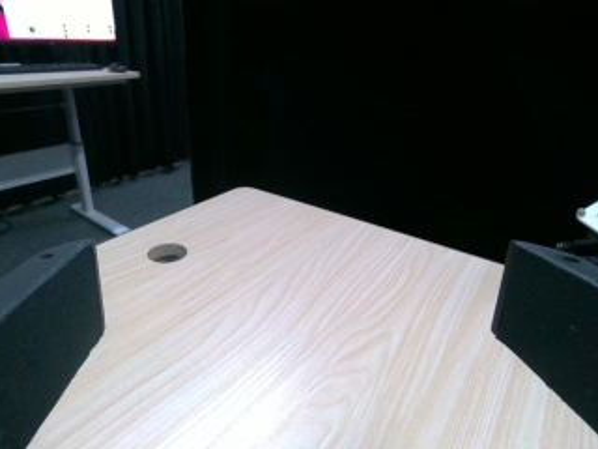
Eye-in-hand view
Q: In this photo, does point [161, 19] lie less than 1300 millimetres from the point the shot was taken from? (yes/no)
A: no
Q: In this photo, does point [221, 49] lie less than 630 millimetres from the point the shot was taken from? (yes/no)
A: no
Q: In this photo, does point [264, 246] lie less than 220 millimetres from the point the shot was taken from? (yes/no)
A: no
Q: In this photo, does point [238, 270] lie less than 300 millimetres from the point the shot was taken from? (yes/no)
A: no
